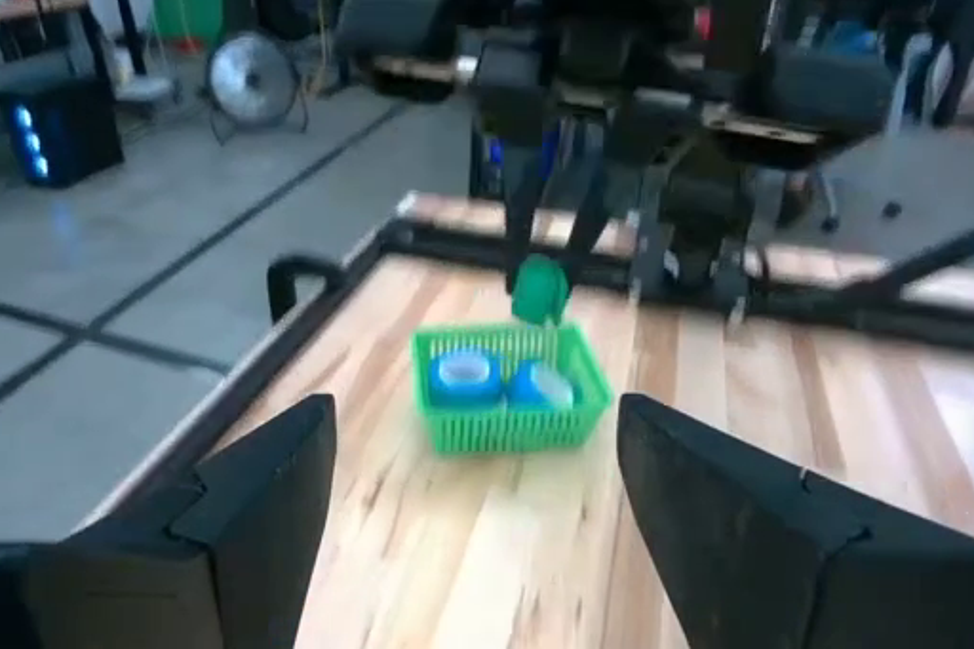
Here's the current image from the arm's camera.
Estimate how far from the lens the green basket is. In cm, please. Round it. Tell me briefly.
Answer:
The range from the camera to the green basket is 48 centimetres.
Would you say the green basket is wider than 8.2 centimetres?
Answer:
Yes.
